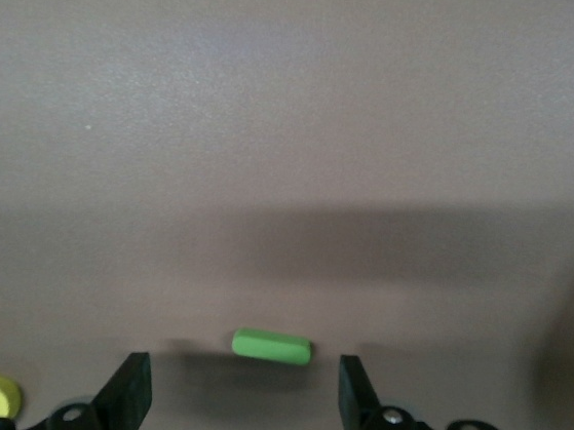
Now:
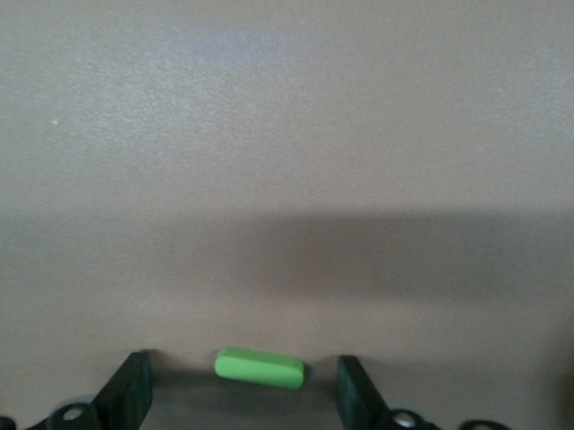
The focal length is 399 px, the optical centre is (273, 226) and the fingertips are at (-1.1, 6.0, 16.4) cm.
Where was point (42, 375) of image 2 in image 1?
[75, 354]
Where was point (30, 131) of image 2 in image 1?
[65, 135]
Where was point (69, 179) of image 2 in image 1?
[100, 178]
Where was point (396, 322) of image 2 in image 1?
[393, 307]
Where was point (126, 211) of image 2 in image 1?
[152, 207]
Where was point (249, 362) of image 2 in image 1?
[262, 342]
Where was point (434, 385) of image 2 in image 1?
[425, 363]
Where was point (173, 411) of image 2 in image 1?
[193, 385]
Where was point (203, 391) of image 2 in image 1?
[221, 367]
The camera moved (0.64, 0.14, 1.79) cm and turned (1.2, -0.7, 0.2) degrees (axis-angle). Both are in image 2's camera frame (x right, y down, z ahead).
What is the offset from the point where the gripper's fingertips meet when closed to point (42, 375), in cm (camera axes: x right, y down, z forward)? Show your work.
In image 1: (75, 354)
Lens distortion: small
Without the rotation = (75, 354) rotated by (-1.2, 0.7, -0.2) degrees = (80, 363)
Parallax in x = 80 - 42 = 38 px
Pixels from centre = 80 - 273 = -193 px
Depth = (focal length * move right - pixels from centre * move ahead) / parallax = (399 * 0.64 - (-193) * 1.79) / 38 = (255.36 - (-345.47)) / 38 = 600.83 / 38 = 15.8 cm
Right of the camera ~ -9.3 cm
Down from the camera ~ 6.0 cm
Offset = (right, down, depth) - fingertips = (-9.3, 6.0, 15.8) - (-1.1, 6.0, 16.4) = (-8.2, 0.0, -0.6) cm
Would closing now pinch that exact spot? no
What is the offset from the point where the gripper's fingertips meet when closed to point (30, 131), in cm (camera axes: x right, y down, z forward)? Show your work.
In image 1: (65, 135)
Lens distortion: small
Without the rotation = (65, 135) rotated by (-1.2, 0.7, -0.2) degrees = (72, 145)
Parallax in x = 72 - 30 = 42 px
Pixels from centre = 72 - 273 = -201 px
Depth = (focal length * move right - pixels from centre * move ahead) / parallax = (399 * 0.64 - (-201) * 1.79) / 42 = (255.36 - (-359.79)) / 42 = 615.15 / 42 = 14.6 cm
Right of the camera = (x - centre x) * depth / focal length = (30 - 273) * 14.6 / 399 = -8.9 cm
Down from the camera = (y - centre y) * depth / focal length = (131 - 226) * 14.6 / 399 = -3.5 cm
Offset = (right, down, depth) - fingertips = (-8.9, -3.5, 14.6) - (-1.1, 6.0, 16.4) = (-7.8, -9.5, -1.8) cm
Would closing now pinch that exact spot? no
